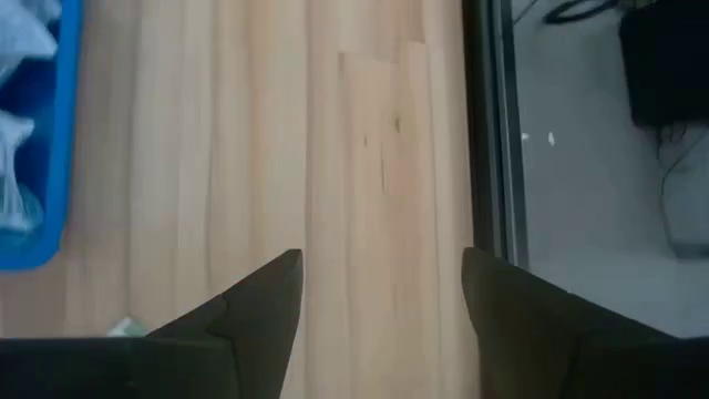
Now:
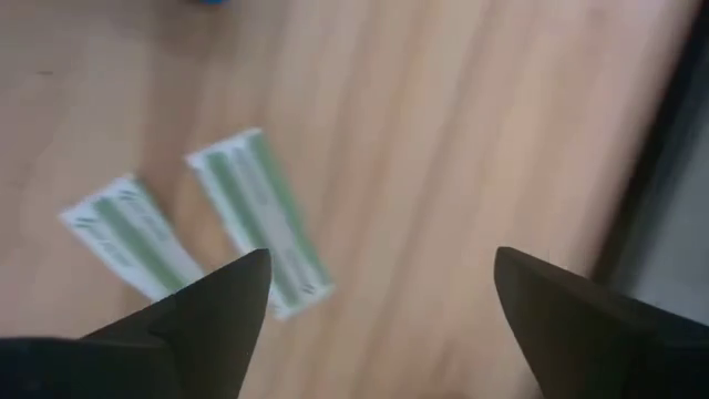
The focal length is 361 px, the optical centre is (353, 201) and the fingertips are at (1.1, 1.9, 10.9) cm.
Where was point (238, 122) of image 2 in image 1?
[110, 321]
